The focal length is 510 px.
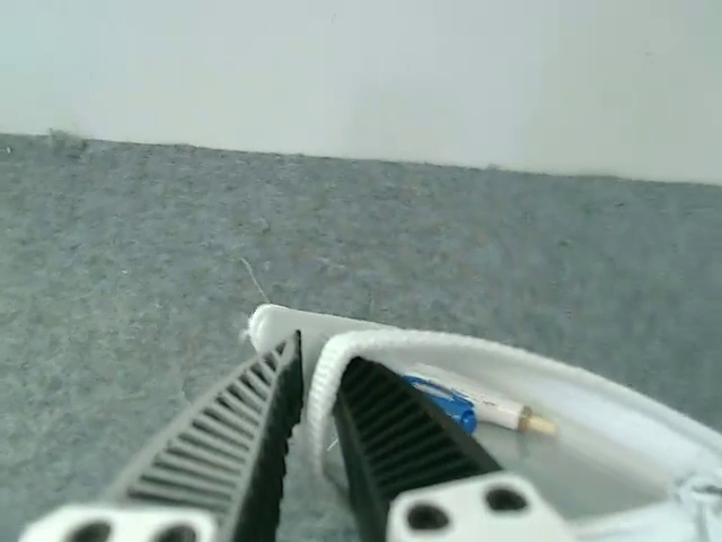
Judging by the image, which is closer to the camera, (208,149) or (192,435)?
(192,435)

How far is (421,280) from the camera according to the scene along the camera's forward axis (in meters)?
0.381

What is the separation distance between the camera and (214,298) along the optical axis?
0.352m

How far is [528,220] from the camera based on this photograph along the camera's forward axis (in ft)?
1.426

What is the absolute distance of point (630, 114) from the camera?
438 millimetres

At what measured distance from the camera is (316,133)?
44.2 cm

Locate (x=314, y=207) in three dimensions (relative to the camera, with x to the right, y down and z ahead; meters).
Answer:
(-0.038, -0.057, 0.416)

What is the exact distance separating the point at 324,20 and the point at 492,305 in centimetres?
24.3

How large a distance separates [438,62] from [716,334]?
0.297 m

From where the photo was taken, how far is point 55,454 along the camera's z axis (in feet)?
0.927

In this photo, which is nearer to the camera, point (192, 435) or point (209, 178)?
point (192, 435)

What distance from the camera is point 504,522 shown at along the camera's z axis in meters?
0.071

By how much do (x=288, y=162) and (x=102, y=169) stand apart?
0.492 ft

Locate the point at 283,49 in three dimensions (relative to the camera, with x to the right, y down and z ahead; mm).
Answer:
(-59, -173, 390)

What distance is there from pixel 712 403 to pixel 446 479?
35.2 cm

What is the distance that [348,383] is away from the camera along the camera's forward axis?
0.115m

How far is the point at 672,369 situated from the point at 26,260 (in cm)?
45.8

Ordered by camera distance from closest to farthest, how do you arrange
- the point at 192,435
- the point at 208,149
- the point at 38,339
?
the point at 192,435, the point at 38,339, the point at 208,149

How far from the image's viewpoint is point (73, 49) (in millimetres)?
384

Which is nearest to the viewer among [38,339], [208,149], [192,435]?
[192,435]

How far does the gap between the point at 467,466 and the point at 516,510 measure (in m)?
0.012

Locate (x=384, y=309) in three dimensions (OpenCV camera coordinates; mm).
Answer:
(17, 24, 363)
